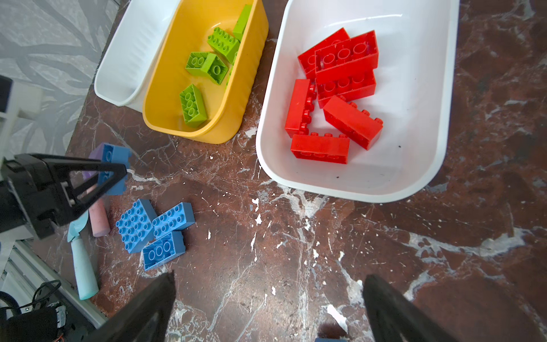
Question: Reading across the image the way English is read, which one comes earlier, the red lego seen at <354, 122> or the blue lego seen at <166, 248>?
Answer: The blue lego.

Question: If the red lego seen at <354, 122> were shoved sideways into the blue lego seen at <166, 248>, which side of the red lego seen at <354, 122> would take the hit, left or right, as the camera sees it?
Answer: Left.

